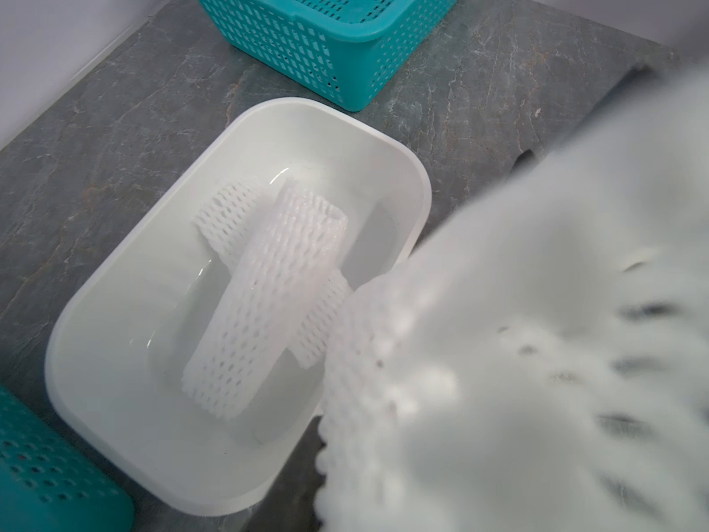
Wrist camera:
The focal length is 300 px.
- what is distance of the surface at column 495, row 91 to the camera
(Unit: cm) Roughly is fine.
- I'd estimate 33 centimeters.
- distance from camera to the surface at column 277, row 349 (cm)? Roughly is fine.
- Estimated at 19 centimeters.
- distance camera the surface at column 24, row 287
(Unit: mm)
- Its depth is about 266 millimeters.
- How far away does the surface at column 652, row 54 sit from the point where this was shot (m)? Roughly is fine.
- Approximately 0.35 meters.
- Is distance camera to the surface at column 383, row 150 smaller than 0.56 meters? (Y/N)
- Y
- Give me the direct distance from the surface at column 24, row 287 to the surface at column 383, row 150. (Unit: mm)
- Somewhere around 314 millimeters.
